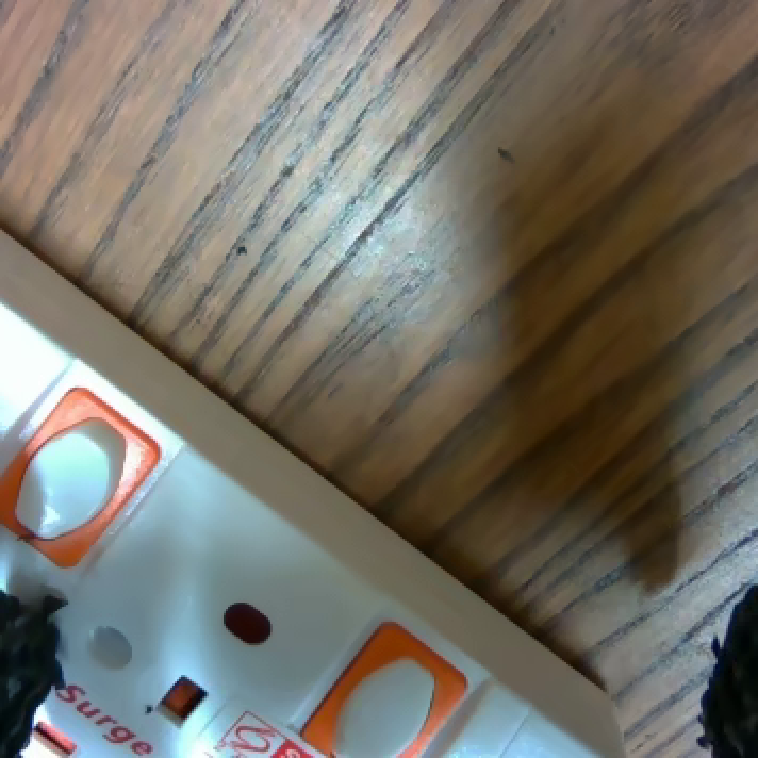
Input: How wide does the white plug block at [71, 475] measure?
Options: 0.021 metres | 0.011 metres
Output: 0.011 metres
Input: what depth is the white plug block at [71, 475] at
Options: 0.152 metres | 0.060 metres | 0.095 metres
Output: 0.095 metres
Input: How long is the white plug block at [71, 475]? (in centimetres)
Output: 1.8 centimetres
